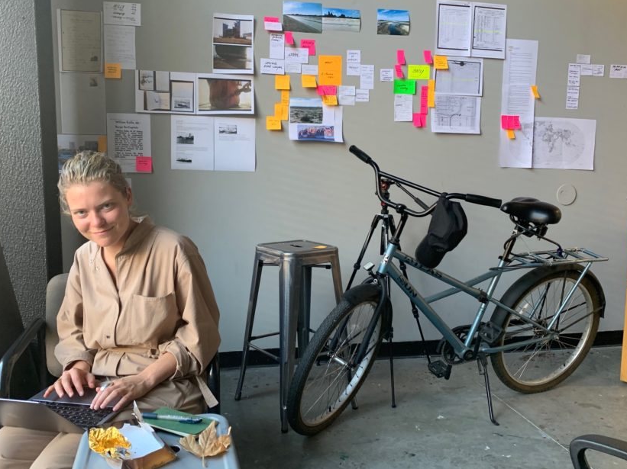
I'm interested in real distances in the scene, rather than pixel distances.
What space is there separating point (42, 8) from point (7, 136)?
1.84ft

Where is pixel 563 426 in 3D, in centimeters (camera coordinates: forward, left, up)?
(228, -115, -89)

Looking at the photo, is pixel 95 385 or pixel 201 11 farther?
pixel 201 11

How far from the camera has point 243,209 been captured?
2707 millimetres

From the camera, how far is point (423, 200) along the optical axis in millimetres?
2896

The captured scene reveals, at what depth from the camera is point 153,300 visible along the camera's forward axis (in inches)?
56.1

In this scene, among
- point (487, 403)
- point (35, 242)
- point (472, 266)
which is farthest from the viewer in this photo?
point (472, 266)

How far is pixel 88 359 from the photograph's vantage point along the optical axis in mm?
1474

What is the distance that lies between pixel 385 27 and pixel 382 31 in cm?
3

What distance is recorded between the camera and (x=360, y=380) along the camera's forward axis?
228 centimetres

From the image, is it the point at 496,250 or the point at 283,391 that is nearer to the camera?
the point at 283,391

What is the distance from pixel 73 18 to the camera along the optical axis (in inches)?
93.3

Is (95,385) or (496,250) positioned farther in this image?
(496,250)

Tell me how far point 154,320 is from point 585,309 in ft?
7.82

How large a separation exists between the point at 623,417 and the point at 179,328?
217 cm

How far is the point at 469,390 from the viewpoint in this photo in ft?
8.60

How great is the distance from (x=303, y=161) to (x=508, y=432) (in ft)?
5.50

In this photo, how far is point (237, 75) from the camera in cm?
259

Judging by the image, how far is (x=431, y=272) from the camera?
7.36ft

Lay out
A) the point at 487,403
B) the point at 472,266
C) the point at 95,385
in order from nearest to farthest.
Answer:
the point at 95,385, the point at 487,403, the point at 472,266

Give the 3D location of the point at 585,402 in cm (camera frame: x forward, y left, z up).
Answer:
(252, -139, -86)

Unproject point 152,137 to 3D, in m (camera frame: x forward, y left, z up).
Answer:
(2.54, 0.84, 0.51)

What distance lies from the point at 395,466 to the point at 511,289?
1085mm
